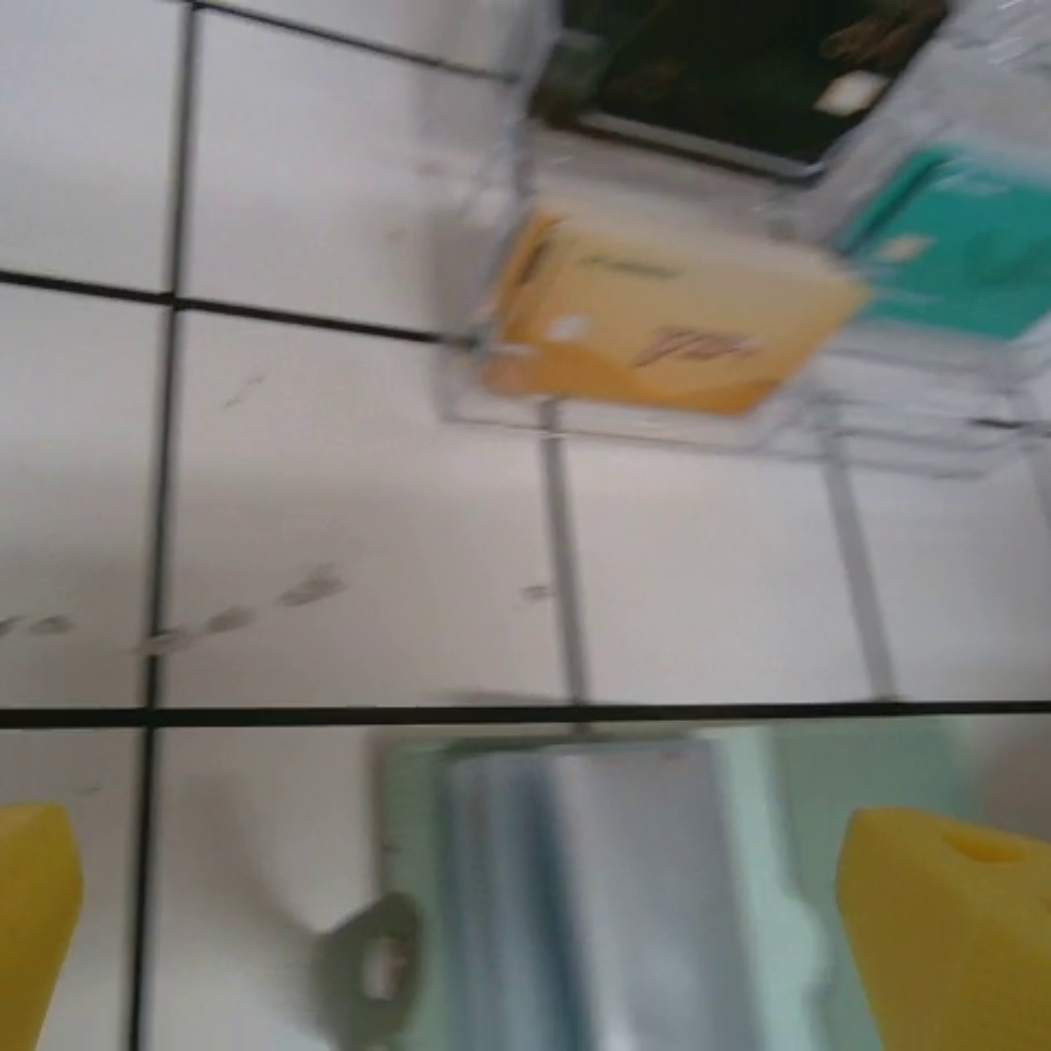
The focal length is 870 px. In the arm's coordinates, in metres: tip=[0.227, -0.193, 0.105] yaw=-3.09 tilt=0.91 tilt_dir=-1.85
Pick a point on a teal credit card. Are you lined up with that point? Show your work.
Teal credit card: pixel (973, 241)
Going straight down, the gripper lands at: (275, 860)
Offset right in the image ≈ 0.165 m
Offset up in the image ≈ 0.159 m
Image right, in the arm's axes = (cos(yaw), sin(yaw)) = (cos(-3.09), sin(-3.09)) = (-0.999, -0.052)
Image up, in the arm's axes = (-sin(yaw), cos(yaw)) = (0.052, -0.999)
Move = offset right * image right + offset up * image up = 0.165 * (-0.999, -0.052) + 0.159 * (0.052, -0.999) = (-0.157, -0.167) m
Goal = tip + move = (0.227, -0.193) + (-0.157, -0.167) = (0.070, -0.360) m
Distance to move = sqrt((-0.157)^2 + (-0.167)^2) = 0.229 m
Lined up (within 0.02 m)? 0.229 >= 0.02, so no
